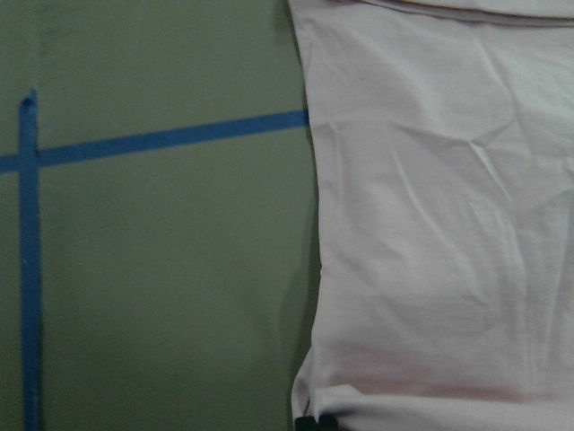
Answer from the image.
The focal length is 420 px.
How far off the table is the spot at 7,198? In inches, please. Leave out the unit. 0
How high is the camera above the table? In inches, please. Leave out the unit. 8
